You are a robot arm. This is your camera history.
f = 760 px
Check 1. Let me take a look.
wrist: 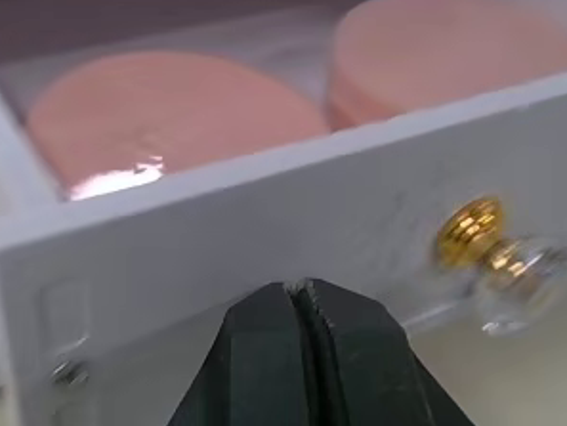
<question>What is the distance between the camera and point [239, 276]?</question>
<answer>9.7 cm.</answer>
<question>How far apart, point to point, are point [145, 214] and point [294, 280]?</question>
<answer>2.8 cm.</answer>
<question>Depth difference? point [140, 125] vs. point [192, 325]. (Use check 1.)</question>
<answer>2.8 cm.</answer>
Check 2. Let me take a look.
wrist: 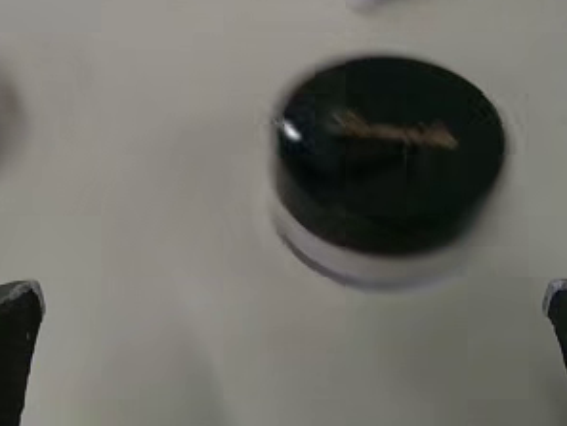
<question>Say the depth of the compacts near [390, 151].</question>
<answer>16.4 cm.</answer>
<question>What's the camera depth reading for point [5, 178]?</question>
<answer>18.1 cm.</answer>
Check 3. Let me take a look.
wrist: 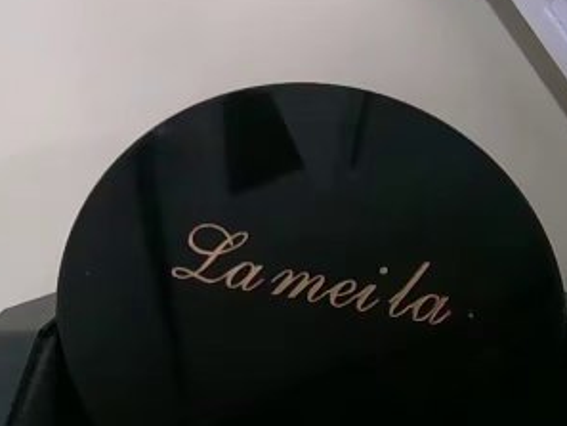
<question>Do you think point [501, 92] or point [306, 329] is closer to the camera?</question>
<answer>Point [306, 329].</answer>
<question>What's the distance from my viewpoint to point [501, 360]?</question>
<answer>7.5 cm.</answer>
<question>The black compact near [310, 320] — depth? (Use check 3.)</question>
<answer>7.6 cm.</answer>
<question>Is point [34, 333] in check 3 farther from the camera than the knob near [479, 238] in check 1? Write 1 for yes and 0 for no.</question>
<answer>0</answer>
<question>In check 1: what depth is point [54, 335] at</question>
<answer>8.7 cm.</answer>
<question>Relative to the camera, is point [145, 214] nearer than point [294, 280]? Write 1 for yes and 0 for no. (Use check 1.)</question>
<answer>1</answer>
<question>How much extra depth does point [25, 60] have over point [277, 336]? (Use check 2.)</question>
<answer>5.1 cm.</answer>
